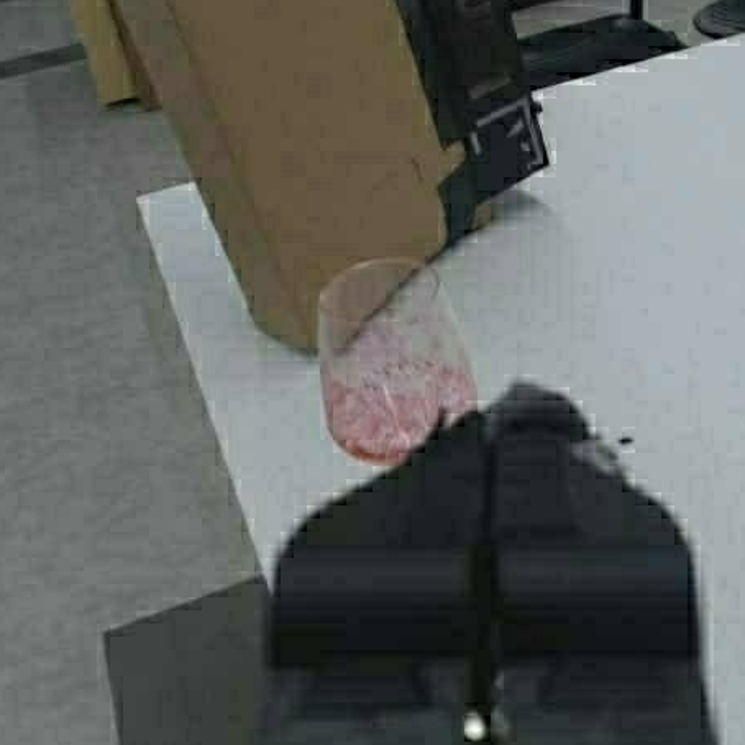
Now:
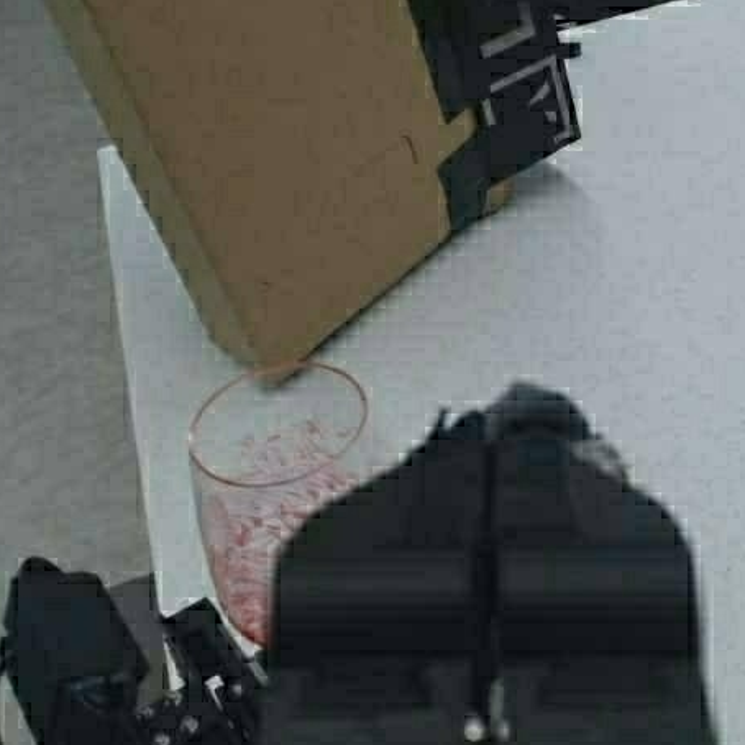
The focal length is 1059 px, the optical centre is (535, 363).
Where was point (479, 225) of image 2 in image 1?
[468, 239]
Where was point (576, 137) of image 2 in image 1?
[545, 164]
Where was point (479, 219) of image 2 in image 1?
[468, 232]
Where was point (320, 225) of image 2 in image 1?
[350, 226]
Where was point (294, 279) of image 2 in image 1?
[331, 268]
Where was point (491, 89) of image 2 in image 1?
[477, 124]
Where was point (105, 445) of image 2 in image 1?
[102, 505]
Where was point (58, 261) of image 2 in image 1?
[46, 344]
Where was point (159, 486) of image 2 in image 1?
[231, 429]
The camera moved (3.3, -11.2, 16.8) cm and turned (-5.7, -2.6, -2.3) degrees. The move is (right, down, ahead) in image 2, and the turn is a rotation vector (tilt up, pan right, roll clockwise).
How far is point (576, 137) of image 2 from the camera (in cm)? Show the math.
Same point in image 1: (545, 164)
Lens distortion: small
With the camera's turn undone = (545, 164) rotated by (5.7, 2.6, 2.3) degrees = (604, 54)
Disparity in y = 54 − 137 = -83 px
Pixels from centre = 54 − 363 = -309 px
Depth = (focal length × move down − pixels from centre × move ahead) / disparity = (1059 × (-11.2) − (-309) × 16.8) / (-83) = (-11860.8 − (-5191.2)) / (-83) = -6669.6 / (-83) = 80.4 cm
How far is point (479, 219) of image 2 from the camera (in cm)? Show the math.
Same point in image 1: (468, 232)
Lens distortion: small
With the camera's turn undone = (468, 232) rotated by (5.7, 2.6, 2.3) degrees = (523, 122)
Disparity in y = 122 − 219 = -97 px
Pixels from centre = 122 − 363 = -241 px
Depth = (focal length × move down − pixels from centre × move ahead) / disparity = (1059 × (-11.2) − (-241) × 16.8) / (-97) = (-11860.8 − (-4048.8)) / (-97) = -7812 / (-97) = 80.5 cm
